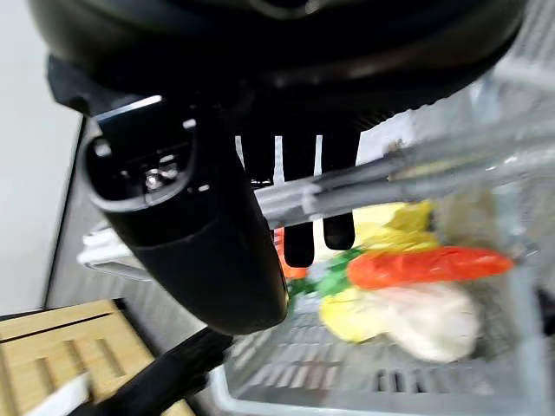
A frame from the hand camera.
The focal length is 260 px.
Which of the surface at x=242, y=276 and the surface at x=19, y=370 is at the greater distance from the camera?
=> surface at x=19, y=370
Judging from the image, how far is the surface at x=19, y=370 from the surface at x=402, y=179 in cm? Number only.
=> 118.7
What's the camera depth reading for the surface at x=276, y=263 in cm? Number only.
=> 7.5
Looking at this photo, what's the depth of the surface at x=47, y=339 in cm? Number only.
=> 92.6
